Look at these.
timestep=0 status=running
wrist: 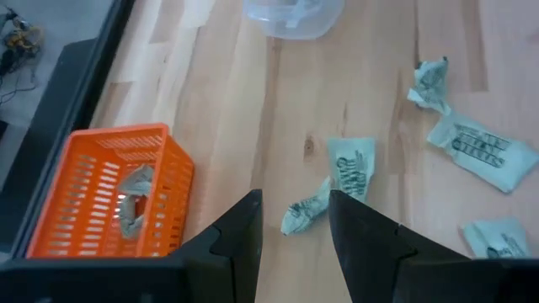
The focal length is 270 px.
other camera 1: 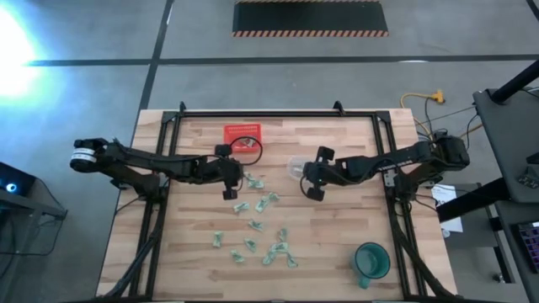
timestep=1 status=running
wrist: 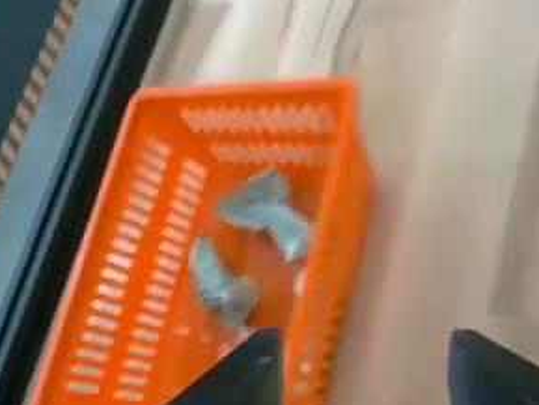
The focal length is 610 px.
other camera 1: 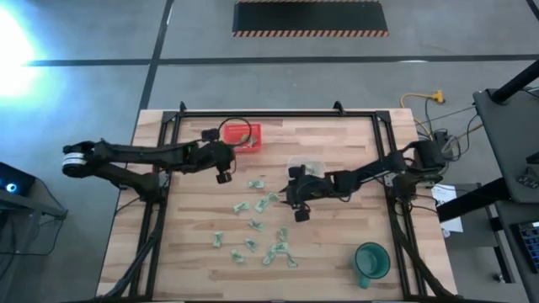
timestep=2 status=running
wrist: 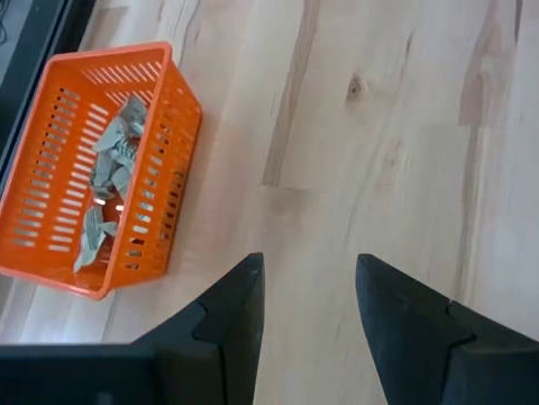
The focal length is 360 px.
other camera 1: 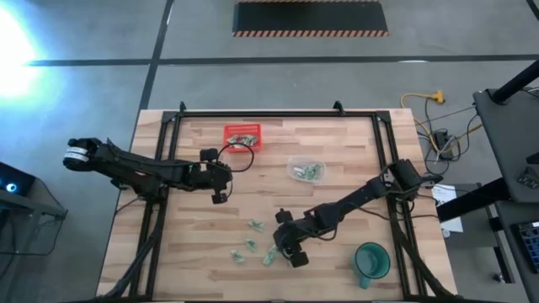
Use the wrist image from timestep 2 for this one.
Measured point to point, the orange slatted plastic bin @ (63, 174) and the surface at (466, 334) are two hundred eighty-three millimetres apart.
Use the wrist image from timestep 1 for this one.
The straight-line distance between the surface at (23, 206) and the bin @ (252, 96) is one thousand six hundred sixty-two millimetres.
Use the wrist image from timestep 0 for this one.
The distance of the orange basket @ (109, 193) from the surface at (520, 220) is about three hundred twenty-seven millimetres.
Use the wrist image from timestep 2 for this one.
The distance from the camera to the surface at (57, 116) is two hundred sixty-five millimetres.
